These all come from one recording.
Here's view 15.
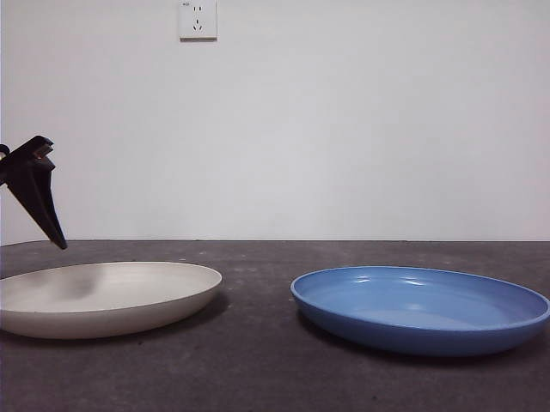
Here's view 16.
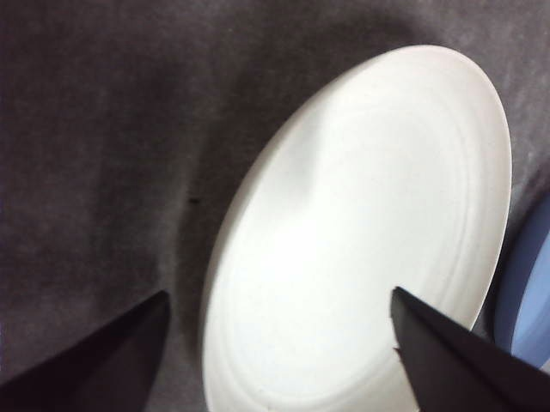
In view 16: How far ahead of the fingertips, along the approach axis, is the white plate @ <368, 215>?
7.7 cm more.
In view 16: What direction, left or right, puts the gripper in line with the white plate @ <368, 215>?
Easy: right.
